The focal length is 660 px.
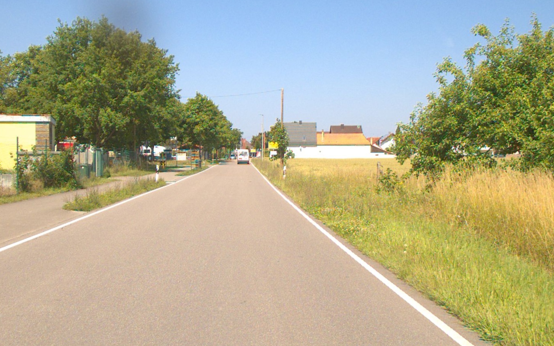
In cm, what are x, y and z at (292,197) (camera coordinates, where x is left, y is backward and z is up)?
(-58, -2583, -92)

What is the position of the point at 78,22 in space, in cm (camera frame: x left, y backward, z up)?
(1821, -5918, 1317)

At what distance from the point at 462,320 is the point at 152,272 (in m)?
4.11

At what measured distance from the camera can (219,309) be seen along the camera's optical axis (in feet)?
22.3

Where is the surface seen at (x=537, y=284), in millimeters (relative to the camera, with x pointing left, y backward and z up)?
(-2827, -7335, -1159)

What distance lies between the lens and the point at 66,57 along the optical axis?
5886 cm

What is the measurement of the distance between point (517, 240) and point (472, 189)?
7.67 ft

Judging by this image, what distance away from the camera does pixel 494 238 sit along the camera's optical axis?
11634mm

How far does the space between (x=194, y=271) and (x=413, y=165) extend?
1239cm

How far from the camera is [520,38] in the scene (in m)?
17.6

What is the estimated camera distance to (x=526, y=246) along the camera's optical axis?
1053cm

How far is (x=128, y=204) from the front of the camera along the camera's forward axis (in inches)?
821

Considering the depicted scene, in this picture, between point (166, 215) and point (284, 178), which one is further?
point (284, 178)

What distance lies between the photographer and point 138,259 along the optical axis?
989 cm

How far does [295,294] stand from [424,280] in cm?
170

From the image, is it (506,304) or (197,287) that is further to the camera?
(197,287)

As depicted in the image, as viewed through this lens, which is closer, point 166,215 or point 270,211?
point 166,215

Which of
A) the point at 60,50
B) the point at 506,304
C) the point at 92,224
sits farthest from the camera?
the point at 60,50

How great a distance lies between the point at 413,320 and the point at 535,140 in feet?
35.9

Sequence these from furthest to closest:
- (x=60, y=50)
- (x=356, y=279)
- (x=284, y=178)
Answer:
(x=60, y=50) > (x=284, y=178) > (x=356, y=279)

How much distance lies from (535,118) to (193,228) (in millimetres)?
8684

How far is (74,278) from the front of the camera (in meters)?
8.21

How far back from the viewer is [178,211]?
740 inches
